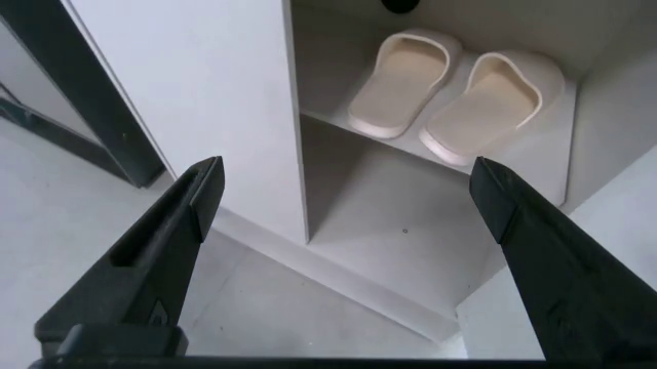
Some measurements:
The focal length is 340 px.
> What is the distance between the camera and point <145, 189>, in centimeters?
About 66.9 cm
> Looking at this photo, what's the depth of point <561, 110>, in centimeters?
About 37.5 cm
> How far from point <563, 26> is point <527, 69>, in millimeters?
About 106 mm
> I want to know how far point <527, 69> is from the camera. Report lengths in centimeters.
About 33.9 cm
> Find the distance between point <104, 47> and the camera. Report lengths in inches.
About 11.8 in
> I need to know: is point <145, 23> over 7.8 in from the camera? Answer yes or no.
Yes
